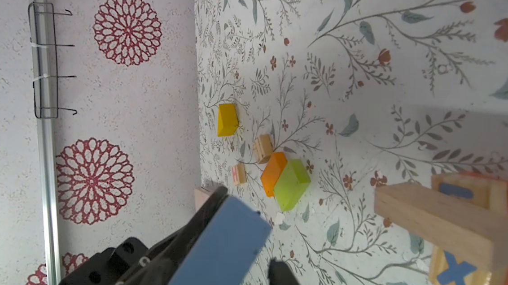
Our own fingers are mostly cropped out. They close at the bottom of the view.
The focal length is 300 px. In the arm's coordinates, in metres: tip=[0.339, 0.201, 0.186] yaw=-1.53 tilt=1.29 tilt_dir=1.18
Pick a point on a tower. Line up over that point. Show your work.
Tower: pixel (464, 227)
Going straight down, the gripper lands at: (475, 224)
Offset right in the picture ≈ -0.001 m
Offset up in the picture ≈ -0.002 m
Picture right, in the arm's axes = (cos(yaw), sin(yaw)) = (cos(-1.53), sin(-1.53)) = (0.041, -0.999)
Picture up, in the arm's axes = (-sin(yaw), cos(yaw)) = (0.999, 0.041)
Move = offset right * picture right + offset up * picture up = -0.001 * (0.041, -0.999) + (-0.002) * (0.999, 0.041) = (-0.002, 0.001) m
Goal = tip + move = (0.339, 0.201) + (-0.002, 0.001) = (0.337, 0.202) m
Distance to move = sqrt((-0.002)^2 + 0.001^2) = 0.002 m
Lined up already (within 0.02 m)? 0.002 < 0.02, so yes
